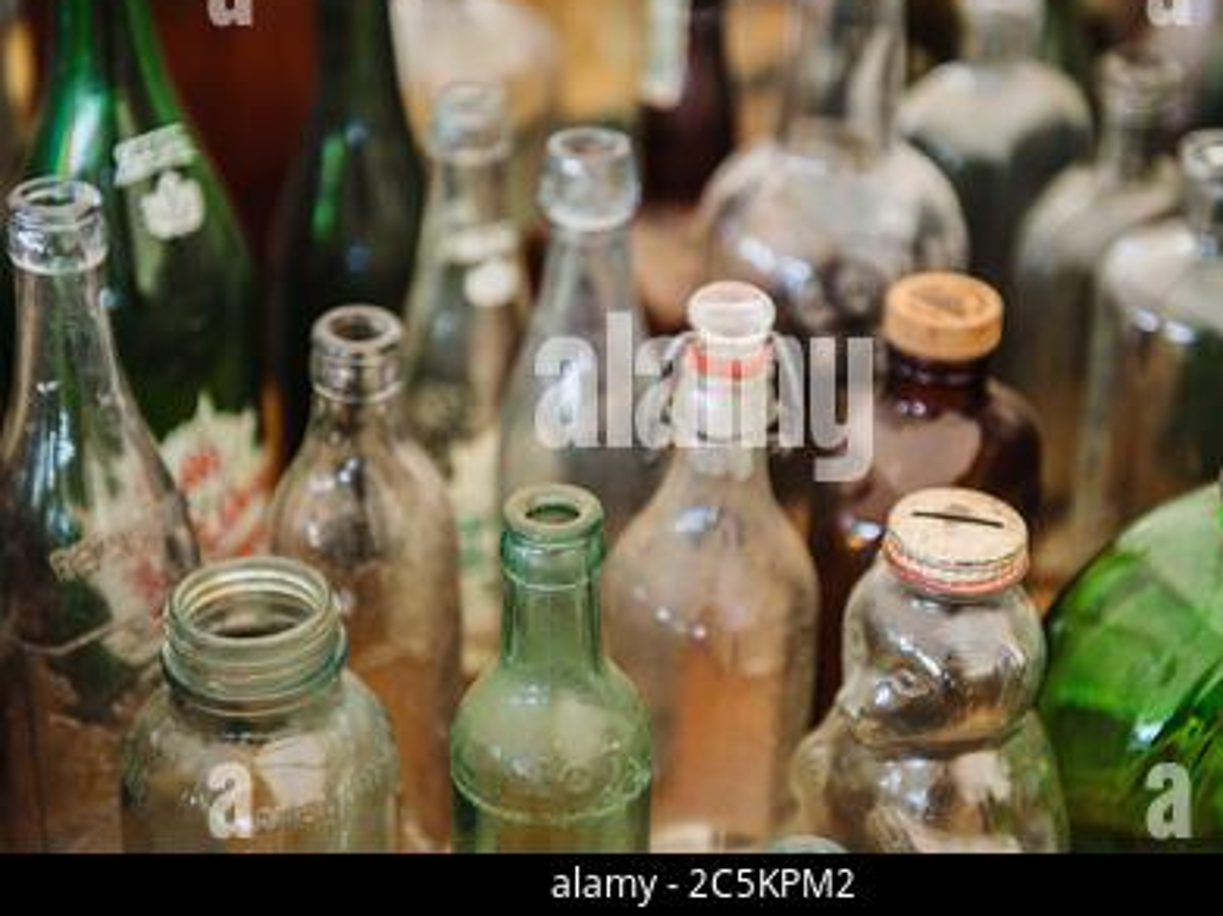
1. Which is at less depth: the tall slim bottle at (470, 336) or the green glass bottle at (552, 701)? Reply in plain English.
I'd say the green glass bottle.
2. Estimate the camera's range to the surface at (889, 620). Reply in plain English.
Depth: 99.6 cm.
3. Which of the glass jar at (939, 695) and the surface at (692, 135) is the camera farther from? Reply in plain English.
The surface at (692, 135), by depth.
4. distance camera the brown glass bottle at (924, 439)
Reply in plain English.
I'd say 111.0 cm.
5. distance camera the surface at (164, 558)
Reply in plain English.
Roughly 108.7 cm.
